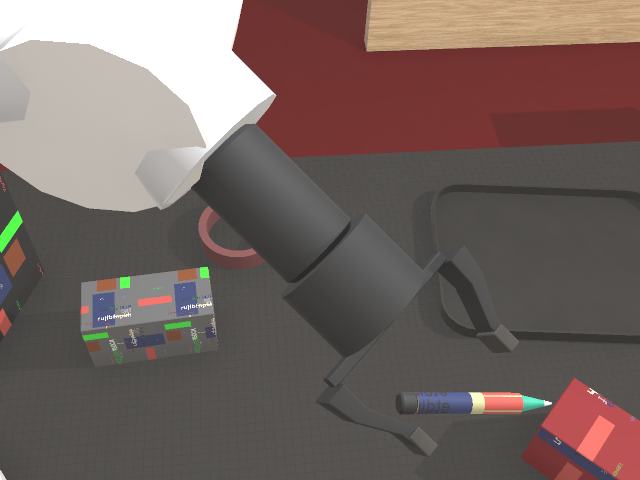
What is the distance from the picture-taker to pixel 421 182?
38.54 inches

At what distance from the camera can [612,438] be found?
0.69 metres

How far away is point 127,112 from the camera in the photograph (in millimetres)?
339

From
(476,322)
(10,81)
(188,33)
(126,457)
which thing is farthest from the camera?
(126,457)

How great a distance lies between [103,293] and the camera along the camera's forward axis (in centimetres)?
77.3

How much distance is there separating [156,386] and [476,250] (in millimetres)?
400

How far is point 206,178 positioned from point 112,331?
1.395 feet

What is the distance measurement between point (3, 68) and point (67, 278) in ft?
1.91

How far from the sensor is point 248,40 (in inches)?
84.40

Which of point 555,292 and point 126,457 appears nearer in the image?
point 126,457

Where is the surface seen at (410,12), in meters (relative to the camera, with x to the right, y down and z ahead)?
(0.241, -0.605, 2.036)

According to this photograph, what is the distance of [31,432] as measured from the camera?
2.488 ft

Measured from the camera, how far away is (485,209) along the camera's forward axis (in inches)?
37.44

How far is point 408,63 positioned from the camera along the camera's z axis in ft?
6.91

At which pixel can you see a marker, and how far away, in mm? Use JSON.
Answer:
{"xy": [465, 403], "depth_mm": 402}

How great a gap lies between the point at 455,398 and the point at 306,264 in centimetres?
10.8

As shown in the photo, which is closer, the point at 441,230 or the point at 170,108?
the point at 170,108

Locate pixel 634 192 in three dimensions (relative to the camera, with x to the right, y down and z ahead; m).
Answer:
(0.394, -0.059, 0.959)
